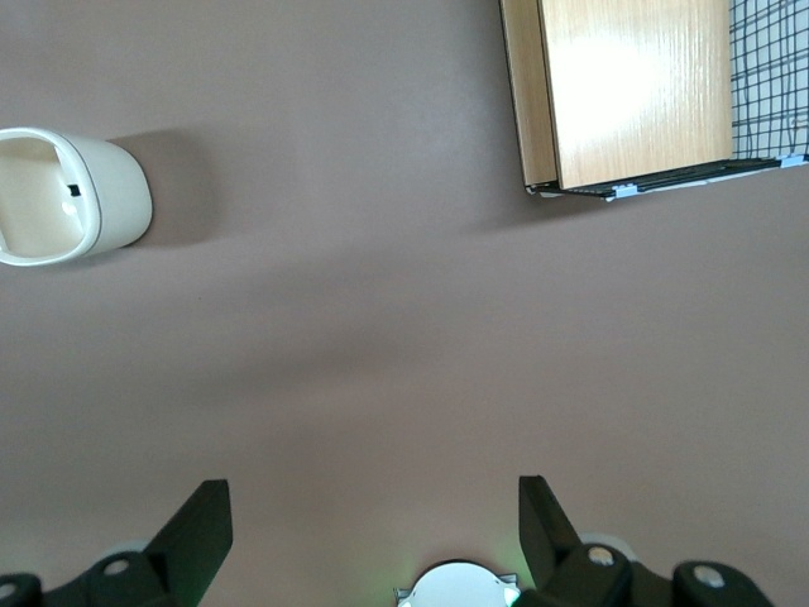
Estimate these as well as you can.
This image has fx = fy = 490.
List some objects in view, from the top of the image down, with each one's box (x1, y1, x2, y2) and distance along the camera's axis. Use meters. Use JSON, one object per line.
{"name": "light wooden box", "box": [501, 0, 733, 191], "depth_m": 0.419}
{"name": "white cup", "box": [0, 128, 152, 266], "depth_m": 0.529}

